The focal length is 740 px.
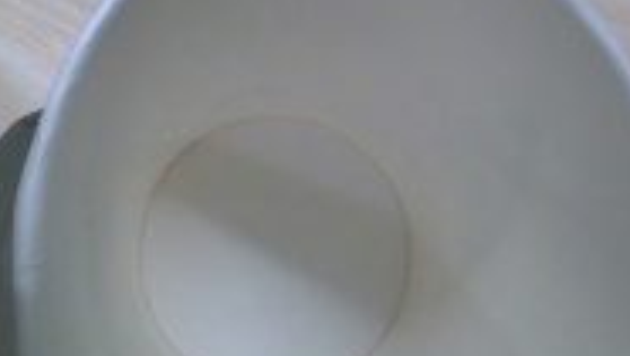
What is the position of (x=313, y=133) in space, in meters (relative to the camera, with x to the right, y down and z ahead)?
(-0.001, -0.009, 0.145)

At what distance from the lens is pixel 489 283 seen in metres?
0.109

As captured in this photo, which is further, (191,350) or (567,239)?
(191,350)

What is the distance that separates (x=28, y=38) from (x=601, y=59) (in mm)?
133

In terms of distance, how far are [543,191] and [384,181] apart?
0.050 m

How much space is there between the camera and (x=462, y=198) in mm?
116

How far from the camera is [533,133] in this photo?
3.69 inches

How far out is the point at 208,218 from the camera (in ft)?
0.473

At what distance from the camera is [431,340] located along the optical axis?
0.121 meters

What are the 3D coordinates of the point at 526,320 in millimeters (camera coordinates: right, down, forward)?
(27, 18, 99)

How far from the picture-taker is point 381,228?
0.466 feet

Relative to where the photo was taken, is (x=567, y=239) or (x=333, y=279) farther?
(x=333, y=279)

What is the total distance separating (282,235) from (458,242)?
0.037 metres

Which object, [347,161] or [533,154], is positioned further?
[347,161]

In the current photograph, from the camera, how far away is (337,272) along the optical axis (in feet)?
0.461

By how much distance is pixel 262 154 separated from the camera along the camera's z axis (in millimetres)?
147

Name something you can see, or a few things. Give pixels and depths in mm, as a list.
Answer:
- white paper cup (357, 255): 141 mm

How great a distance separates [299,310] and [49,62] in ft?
0.272
